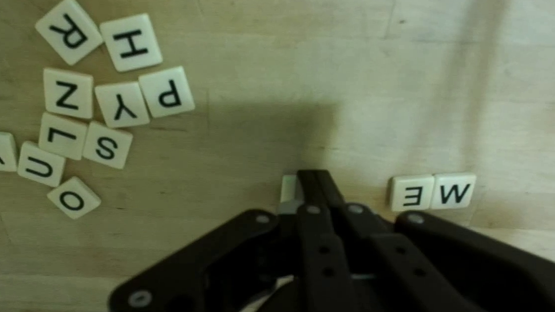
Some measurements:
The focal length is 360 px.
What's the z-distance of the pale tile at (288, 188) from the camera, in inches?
Roughly 7.0 in

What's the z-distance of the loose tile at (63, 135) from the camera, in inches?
Roughly 6.2 in

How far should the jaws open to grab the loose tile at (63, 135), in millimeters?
Roughly 19 mm

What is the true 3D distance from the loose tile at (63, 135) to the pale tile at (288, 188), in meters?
Roughly 0.105 m

